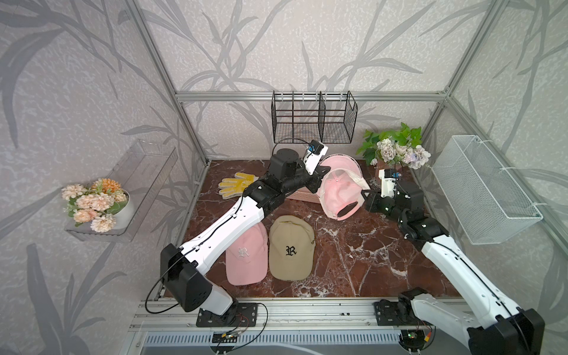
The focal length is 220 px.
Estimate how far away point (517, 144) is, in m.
0.683
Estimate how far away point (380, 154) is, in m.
0.875
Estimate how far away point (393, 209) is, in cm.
63.7
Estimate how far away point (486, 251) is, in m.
0.792
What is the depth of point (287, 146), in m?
1.215
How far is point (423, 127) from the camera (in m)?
1.115
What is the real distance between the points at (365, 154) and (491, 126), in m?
0.439
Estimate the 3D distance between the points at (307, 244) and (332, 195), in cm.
21.7
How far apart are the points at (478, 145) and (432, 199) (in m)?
0.401
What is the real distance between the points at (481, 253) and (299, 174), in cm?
76.7
